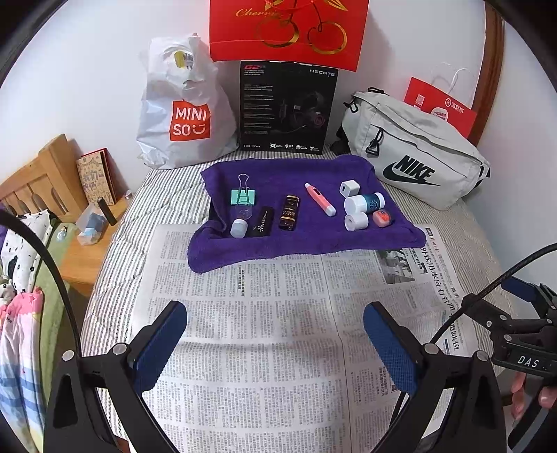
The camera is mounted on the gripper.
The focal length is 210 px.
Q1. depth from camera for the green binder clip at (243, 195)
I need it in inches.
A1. About 14 in.

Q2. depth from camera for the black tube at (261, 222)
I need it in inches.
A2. About 13 in.

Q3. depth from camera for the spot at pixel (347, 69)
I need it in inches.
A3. About 13 in.

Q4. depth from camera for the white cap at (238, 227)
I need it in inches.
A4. About 12 in.

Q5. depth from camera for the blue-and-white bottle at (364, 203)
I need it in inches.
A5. About 14 in.

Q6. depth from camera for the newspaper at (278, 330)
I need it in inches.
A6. About 10 in.

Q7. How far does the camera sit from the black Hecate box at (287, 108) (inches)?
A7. About 16 in.

